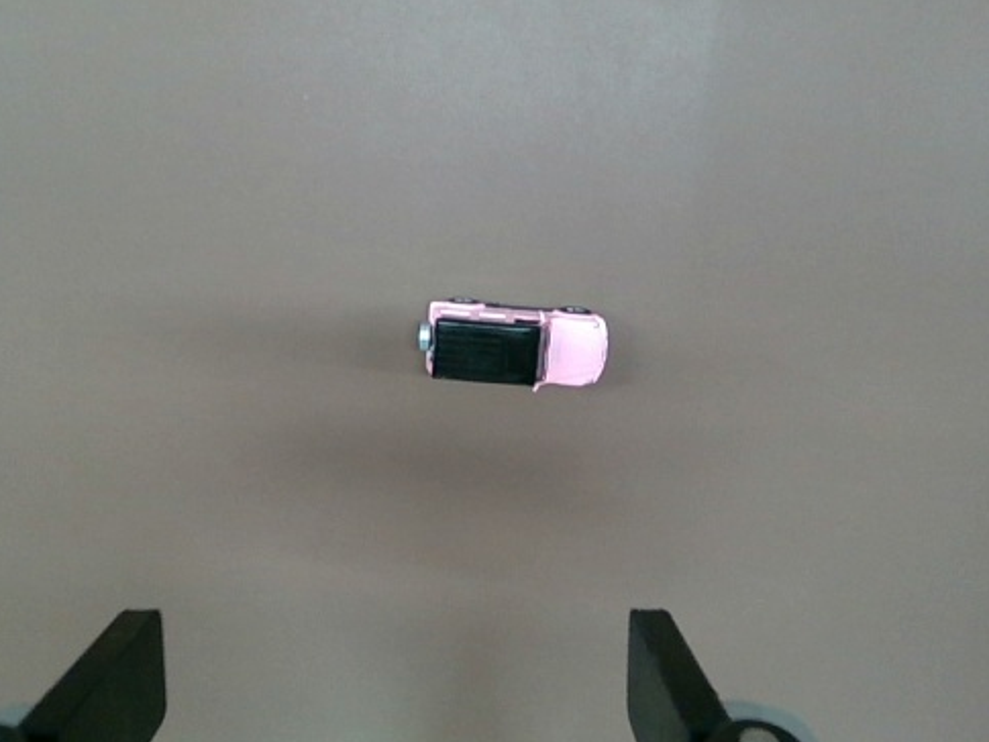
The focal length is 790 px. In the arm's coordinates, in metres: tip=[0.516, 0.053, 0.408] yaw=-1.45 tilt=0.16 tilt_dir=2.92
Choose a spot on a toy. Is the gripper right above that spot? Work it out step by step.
Toy: at (472, 339)
Going straight down, the gripper lands at: (465, 276)
Offset right in the picture ≈ 0.005 m
Offset up in the picture ≈ -0.038 m
Picture right, in the arm's axes = (cos(yaw), sin(yaw)) = (cos(-1.45), sin(-1.45)) = (0.121, -0.993)
Picture up, in the arm's axes = (-sin(yaw), cos(yaw)) = (0.993, 0.121)
Move = offset right * picture right + offset up * picture up = 0.005 * (0.121, -0.993) + (-0.038) * (0.993, 0.121) = (-0.037, -0.010) m
Target = tip + move = (0.516, 0.053) + (-0.037, -0.010) = (0.479, 0.043) m
Length of the move = sqrt((-0.037)^2 + (-0.010)^2) = 0.038 m
Lined up (within 0.02 m)? 0.038 >= 0.02, so no
